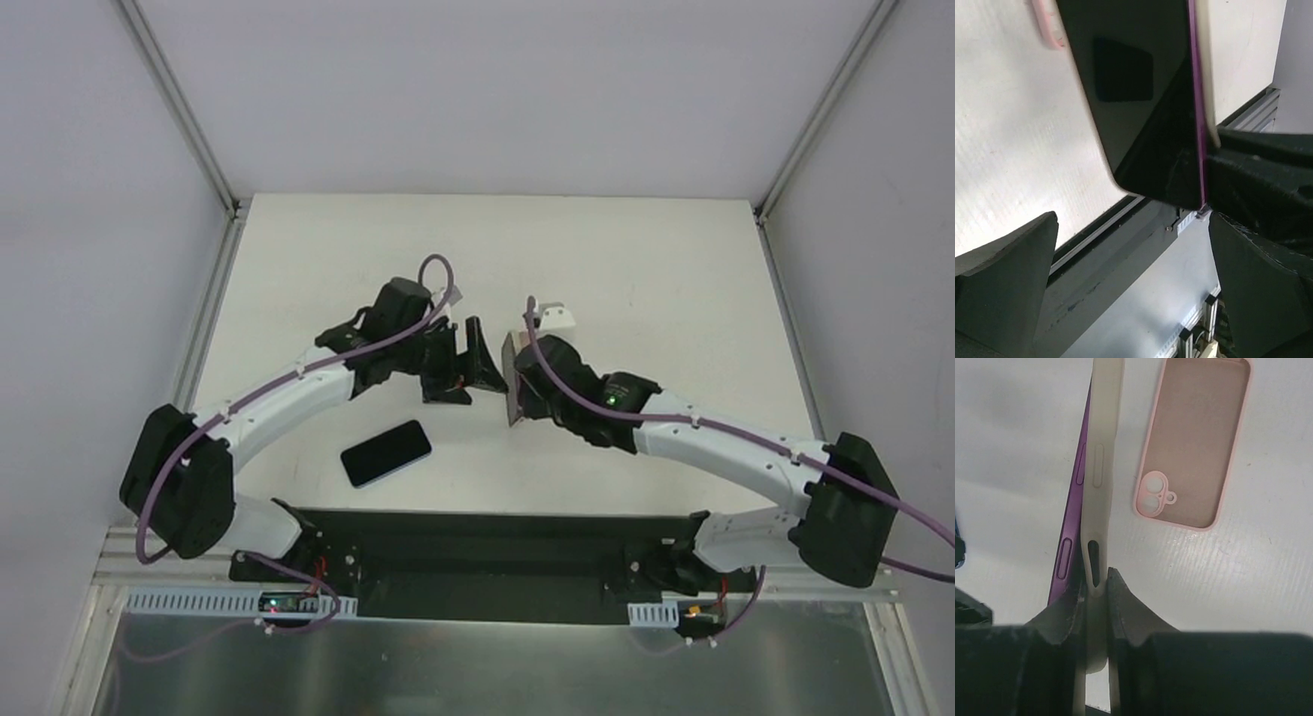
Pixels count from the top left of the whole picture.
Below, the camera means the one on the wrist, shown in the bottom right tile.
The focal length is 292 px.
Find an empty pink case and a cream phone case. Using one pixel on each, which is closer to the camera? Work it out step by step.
Empty pink case: pixel (1193, 440), depth ≈ 25.3 cm
Cream phone case: pixel (1103, 454), depth ≈ 10.9 cm
Comparison: 10.9 < 25.3
Closer to the camera: cream phone case
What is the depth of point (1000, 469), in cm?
28.3
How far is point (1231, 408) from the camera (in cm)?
24.7
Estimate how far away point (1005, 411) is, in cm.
28.0
